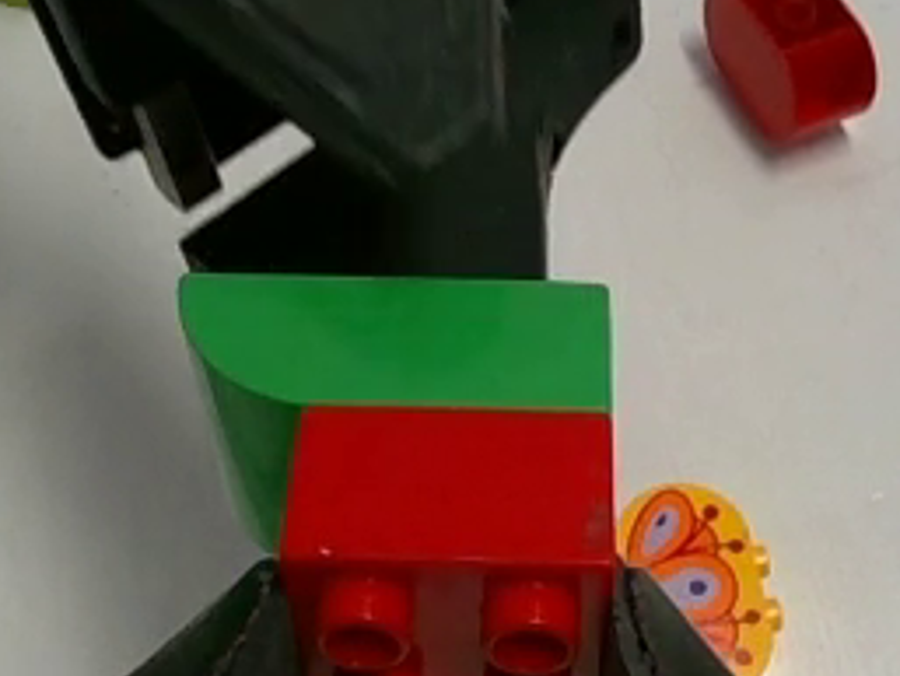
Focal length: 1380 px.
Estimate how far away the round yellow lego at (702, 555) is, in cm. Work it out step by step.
Real span ≈ 5.2 cm
Endpoints: (644, 495), (775, 631)
Span in pixels = √((775 − 644)² + (631 − 495)²) = 189 px
Distance = focal length × real span / span in pixels = 1380 × 5.2 / 189 = 38.0 cm
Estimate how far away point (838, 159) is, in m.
0.479
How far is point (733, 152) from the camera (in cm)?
47.9
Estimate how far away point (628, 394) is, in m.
0.436
